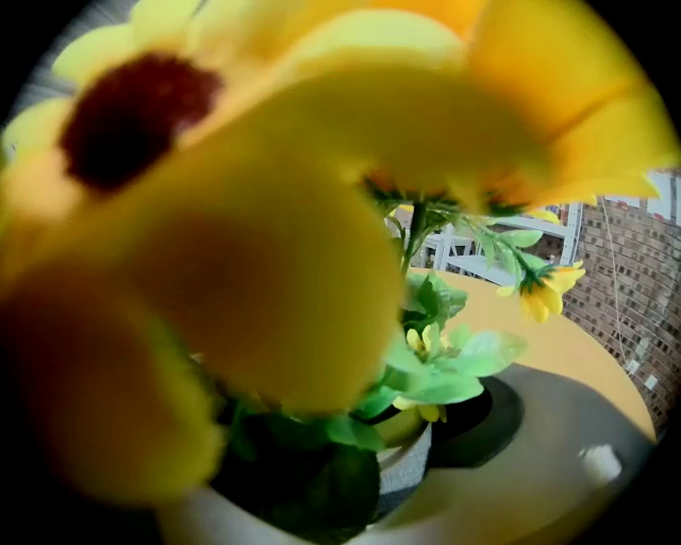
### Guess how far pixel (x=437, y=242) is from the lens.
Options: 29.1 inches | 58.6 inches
58.6 inches

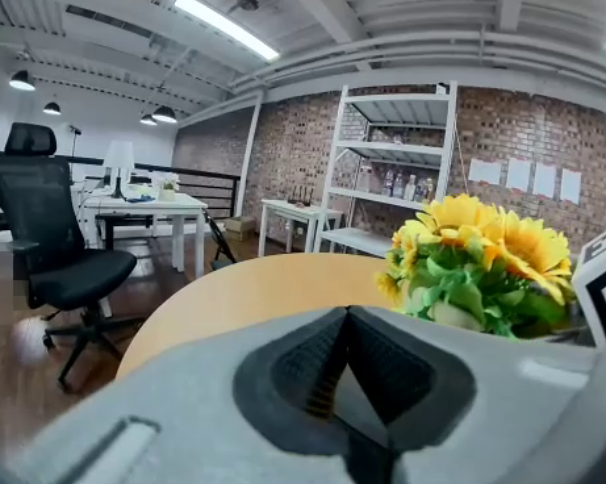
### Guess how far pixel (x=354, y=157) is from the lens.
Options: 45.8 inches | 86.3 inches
86.3 inches

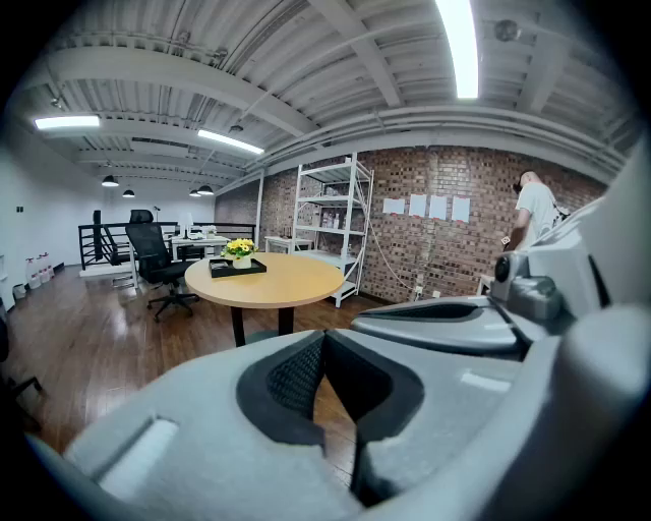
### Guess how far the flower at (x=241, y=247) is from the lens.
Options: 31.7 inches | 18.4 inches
31.7 inches

